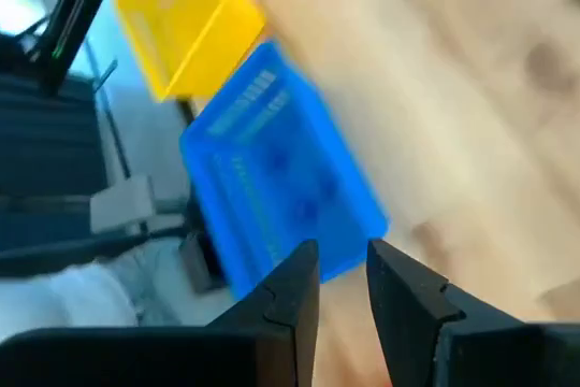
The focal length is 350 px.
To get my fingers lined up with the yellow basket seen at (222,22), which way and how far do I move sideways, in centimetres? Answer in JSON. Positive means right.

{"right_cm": -8.0}

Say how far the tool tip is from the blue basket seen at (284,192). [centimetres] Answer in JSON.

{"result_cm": 18.5}

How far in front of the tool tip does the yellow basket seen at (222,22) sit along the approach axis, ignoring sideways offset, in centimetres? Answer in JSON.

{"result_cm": 19.7}

